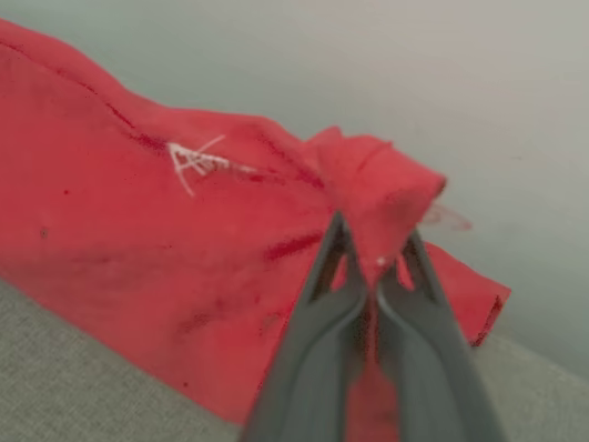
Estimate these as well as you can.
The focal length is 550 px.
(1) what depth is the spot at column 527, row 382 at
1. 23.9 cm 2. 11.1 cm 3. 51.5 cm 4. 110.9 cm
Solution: 1
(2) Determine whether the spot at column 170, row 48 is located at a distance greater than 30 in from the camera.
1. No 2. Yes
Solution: 1
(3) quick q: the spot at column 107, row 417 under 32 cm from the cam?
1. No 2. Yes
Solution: 2
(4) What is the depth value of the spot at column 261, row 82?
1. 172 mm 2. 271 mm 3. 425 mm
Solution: 3
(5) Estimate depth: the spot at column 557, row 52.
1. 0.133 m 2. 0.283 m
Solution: 2
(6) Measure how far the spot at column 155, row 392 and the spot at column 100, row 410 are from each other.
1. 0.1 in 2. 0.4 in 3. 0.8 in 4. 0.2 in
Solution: 3
